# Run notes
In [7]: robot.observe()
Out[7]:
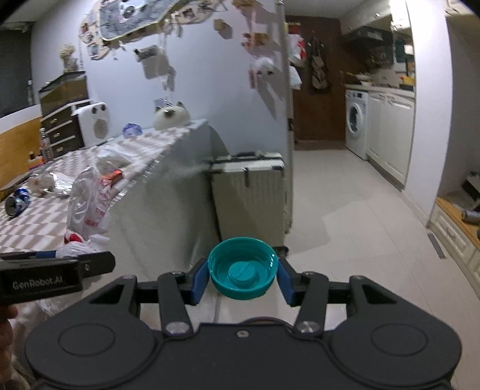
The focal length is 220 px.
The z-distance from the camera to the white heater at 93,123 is 893 mm.
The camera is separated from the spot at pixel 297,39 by 2292 mm.
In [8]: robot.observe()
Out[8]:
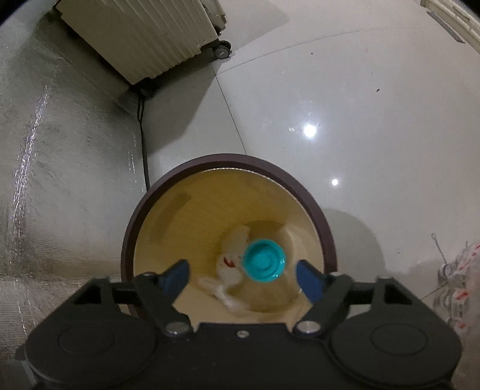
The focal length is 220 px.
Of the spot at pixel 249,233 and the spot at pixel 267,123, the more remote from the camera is the spot at pixel 267,123.
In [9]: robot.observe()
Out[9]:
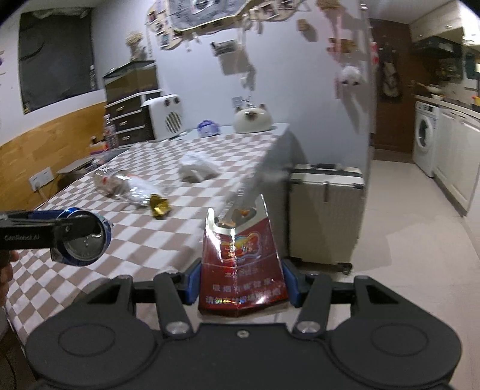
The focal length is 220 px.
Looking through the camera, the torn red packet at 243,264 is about 128 mm away.
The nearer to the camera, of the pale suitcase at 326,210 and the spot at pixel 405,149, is the pale suitcase at 326,210.
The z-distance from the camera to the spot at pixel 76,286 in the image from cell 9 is 254 mm.
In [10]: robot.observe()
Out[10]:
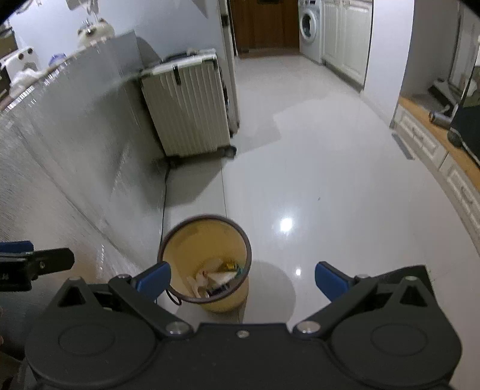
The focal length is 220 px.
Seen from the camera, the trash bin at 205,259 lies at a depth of 766 mm.
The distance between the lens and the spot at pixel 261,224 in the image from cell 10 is 905 mm.
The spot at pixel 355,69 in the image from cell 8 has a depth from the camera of 502 mm.
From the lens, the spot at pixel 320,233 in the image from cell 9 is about 1060 mm away.
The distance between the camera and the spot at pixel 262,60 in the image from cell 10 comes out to 2275 mm.
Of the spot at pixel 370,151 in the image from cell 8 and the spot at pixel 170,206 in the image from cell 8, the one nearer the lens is the spot at pixel 170,206 in the image from cell 8.
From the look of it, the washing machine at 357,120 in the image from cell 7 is 2343 mm from the camera.
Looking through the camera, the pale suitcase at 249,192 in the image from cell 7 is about 1052 mm away.
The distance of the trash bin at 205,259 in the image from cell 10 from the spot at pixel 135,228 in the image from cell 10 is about 268 mm.
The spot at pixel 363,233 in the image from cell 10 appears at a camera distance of 824 mm.
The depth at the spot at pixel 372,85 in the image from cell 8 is 478 mm.
